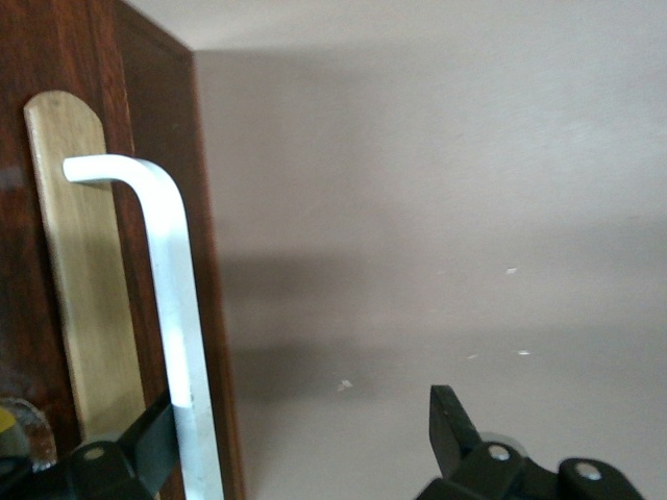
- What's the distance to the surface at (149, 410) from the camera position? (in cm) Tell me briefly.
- Looks like 12.7 cm.
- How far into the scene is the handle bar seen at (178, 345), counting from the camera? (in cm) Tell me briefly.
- Estimated at 12.7 cm.
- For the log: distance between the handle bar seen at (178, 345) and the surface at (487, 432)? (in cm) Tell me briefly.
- Just about 23.1 cm.
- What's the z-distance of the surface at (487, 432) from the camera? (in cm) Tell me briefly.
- Roughly 27.3 cm.
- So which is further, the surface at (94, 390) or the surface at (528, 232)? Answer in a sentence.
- That would be the surface at (528, 232).
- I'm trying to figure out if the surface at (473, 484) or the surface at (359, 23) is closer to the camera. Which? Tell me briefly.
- Going with the surface at (473, 484).
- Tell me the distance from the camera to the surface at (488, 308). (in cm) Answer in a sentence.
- The surface at (488, 308) sits about 26.3 cm away.
